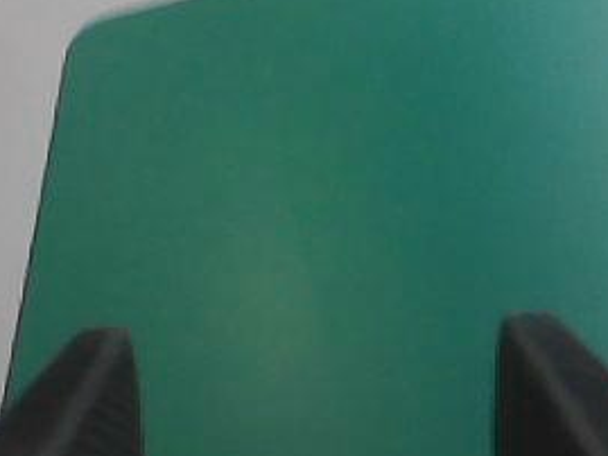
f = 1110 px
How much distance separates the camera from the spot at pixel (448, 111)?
around 24.1 in
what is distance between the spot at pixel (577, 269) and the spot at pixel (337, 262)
around 4.8 in
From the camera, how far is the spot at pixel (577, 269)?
around 21.2 in
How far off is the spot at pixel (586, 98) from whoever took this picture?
around 23.1 in
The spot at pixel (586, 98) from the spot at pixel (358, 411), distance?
around 8.0 in
